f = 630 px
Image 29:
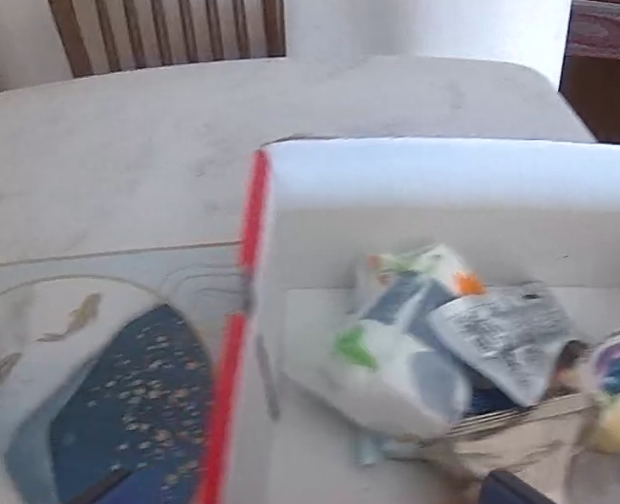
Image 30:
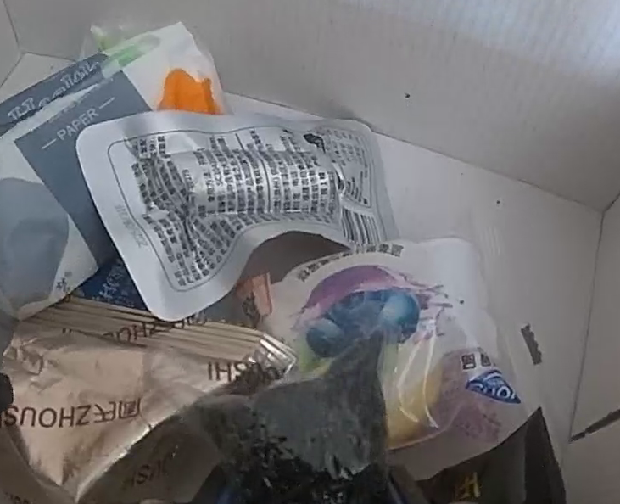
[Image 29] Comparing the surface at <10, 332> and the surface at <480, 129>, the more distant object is the surface at <480, 129>.
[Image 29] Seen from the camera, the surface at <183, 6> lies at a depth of 118.6 cm.
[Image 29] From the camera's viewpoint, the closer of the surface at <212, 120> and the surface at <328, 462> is the surface at <328, 462>.
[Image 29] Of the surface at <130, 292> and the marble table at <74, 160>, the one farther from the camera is the marble table at <74, 160>.
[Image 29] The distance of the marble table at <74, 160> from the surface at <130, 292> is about 19.4 cm.
